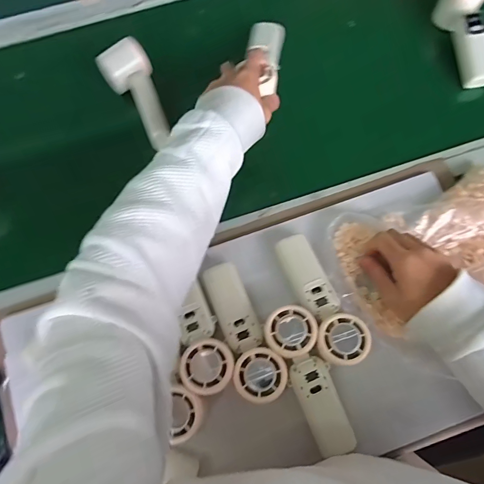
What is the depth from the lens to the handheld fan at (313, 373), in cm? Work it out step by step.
Opposite edges: (282, 307), (333, 457)
Actual size across the view ≈ 17.6 cm
Apparent size = √((333 − 282)² + (457 − 307)²) = 158 px
Focal length ≈ 350 px
Depth = focal length × actual size / apparent size = 350 × 17.6 / 158 = 39.0 cm
